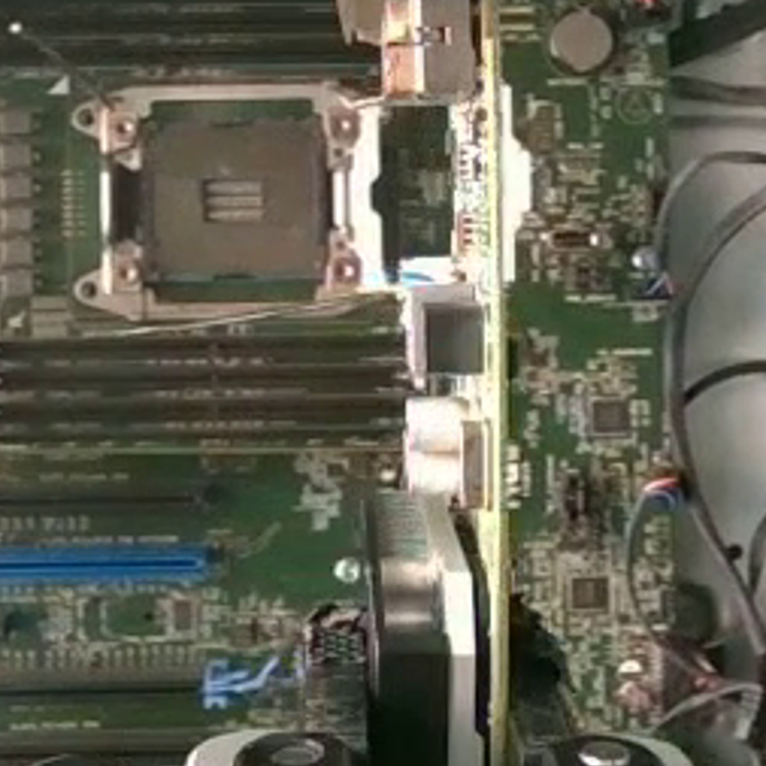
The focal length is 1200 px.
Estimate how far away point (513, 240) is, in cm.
38.9
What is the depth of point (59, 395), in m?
0.384
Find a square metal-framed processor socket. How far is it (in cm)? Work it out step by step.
Pixel: (240, 210)
Edges: (101, 202), (373, 202)
Size in pixels = 373 - 101 = 272 px
Actual size ≈ 8.8 cm
Distance = focal length * actual size / size in pixels = 1200 * 8.8 / 272 = 38.8 cm
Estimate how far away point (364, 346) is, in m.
0.387
